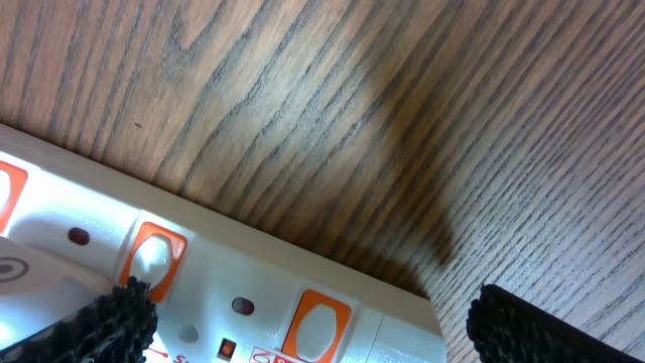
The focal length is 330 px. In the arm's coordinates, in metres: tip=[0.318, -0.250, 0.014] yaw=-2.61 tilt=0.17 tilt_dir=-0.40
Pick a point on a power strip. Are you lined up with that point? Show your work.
Power strip: pixel (263, 304)
Spot straight below the gripper: (320, 289)
Offset right in the picture ≈ -0.016 m
Offset up in the picture ≈ -0.004 m
Picture right, in the arm's axes = (cos(yaw), sin(yaw)) = (cos(-2.61), sin(-2.61)) = (-0.862, -0.507)
Picture up, in the arm's axes = (-sin(yaw), cos(yaw)) = (0.507, -0.862)
Move = offset right × picture right + offset up × picture up = -0.016 × (-0.862, -0.507) + (-0.004) × (0.507, -0.862) = (0.012, 0.012) m
New position = tip + move = (0.318, -0.250) + (0.012, 0.012) = (0.330, -0.238) m
Distance to move = √(0.012² + 0.012²) = 0.017 m
Lined up (within 0.02 m)? 0.017 < 0.02, so yes
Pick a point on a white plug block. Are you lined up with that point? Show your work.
White plug block: pixel (151, 262)
Spot straight below the gripper: (320, 289)
Offset right in the picture ≈ -0.051 m
Offset up in the picture ≈ 0.008 m
Picture right, in the arm's axes = (cos(yaw), sin(yaw)) = (cos(-2.61), sin(-2.61)) = (-0.862, -0.507)
Picture up, in the arm's axes = (-sin(yaw), cos(yaw)) = (0.507, -0.862)
Move = offset right × picture right + offset up × picture up = -0.051 × (-0.862, -0.507) + 0.008 × (0.507, -0.862) = (0.048, 0.019) m
New position = tip + move = (0.318, -0.250) + (0.048, 0.019) = (0.366, -0.231) m
Distance to move = √(0.048² + 0.019²) = 0.052 m
Lined up (within 0.02 m)? 0.052 ≥ 0.02, so no
